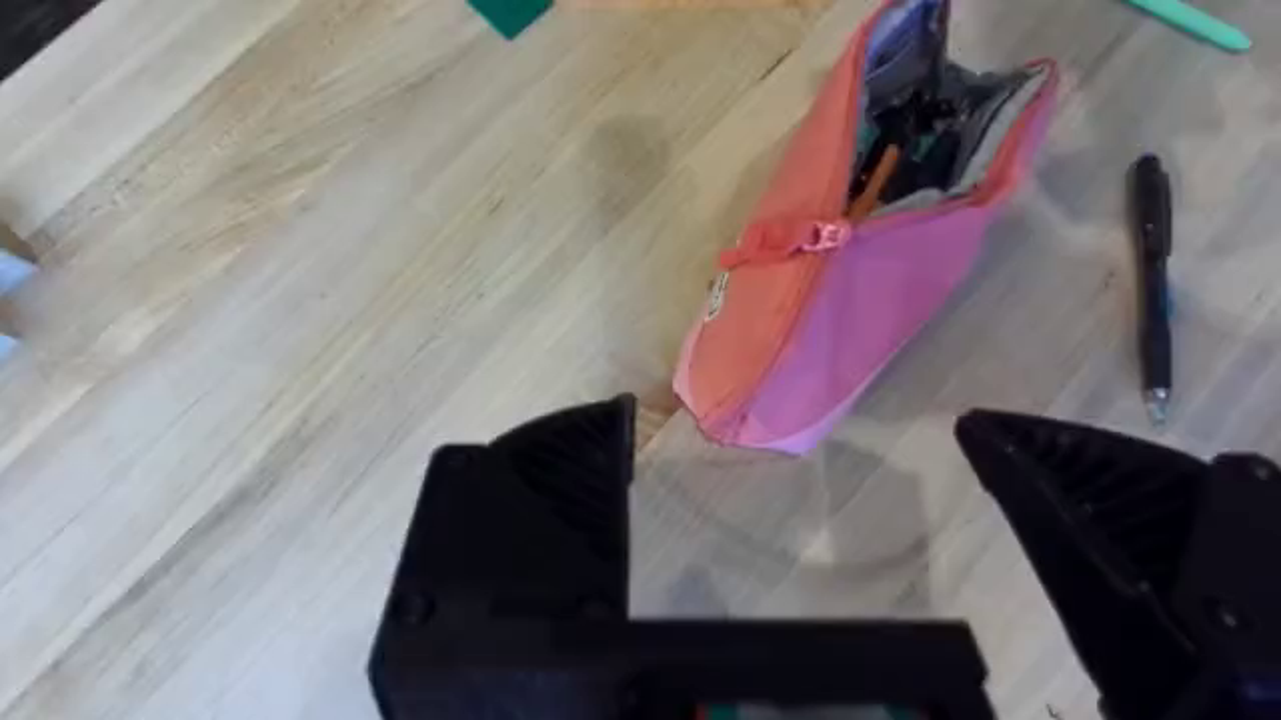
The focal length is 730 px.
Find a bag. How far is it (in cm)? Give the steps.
Location: (917, 137)
Edge pixels: (771, 185), (952, 291)
Apparent span = √((952 − 771)² + (291 − 185)²) = 210 px
True span ≈ 9.7 cm
Distance = focal length × true span ÷ apparent span = 730 × 9.7 ÷ 210 = 33.7 cm
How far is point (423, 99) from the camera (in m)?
0.408
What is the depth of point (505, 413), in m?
0.368
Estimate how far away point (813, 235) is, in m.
0.287
